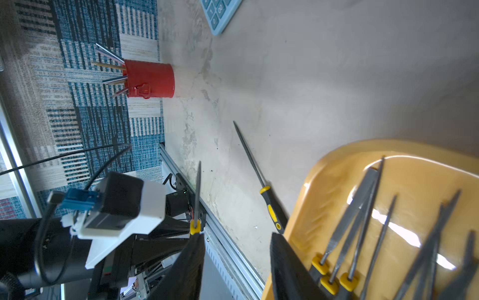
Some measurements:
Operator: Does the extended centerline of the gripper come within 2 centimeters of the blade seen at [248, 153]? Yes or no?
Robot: No.
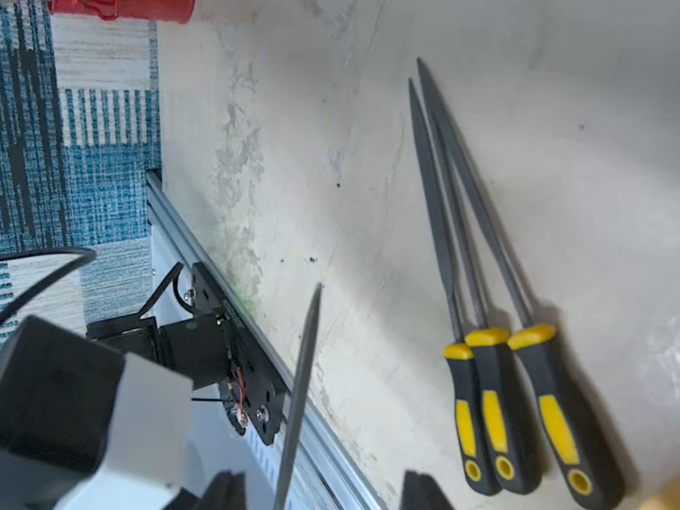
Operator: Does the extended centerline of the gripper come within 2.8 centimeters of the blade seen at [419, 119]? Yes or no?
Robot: No.
